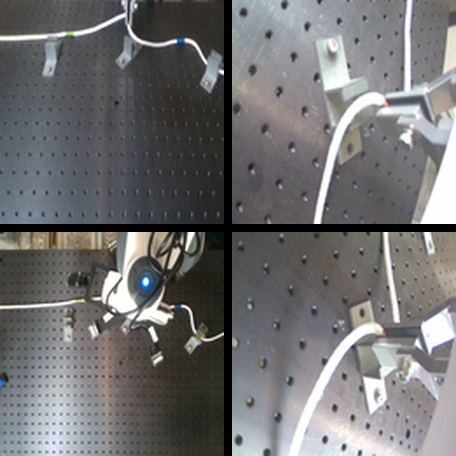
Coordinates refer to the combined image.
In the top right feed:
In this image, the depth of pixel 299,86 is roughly 0.146 m.
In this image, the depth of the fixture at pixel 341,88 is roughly 0.138 m.
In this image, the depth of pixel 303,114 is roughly 0.154 m.
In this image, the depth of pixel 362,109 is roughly 0.150 m.
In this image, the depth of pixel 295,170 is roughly 0.145 m.
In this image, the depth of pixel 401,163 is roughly 0.228 m.
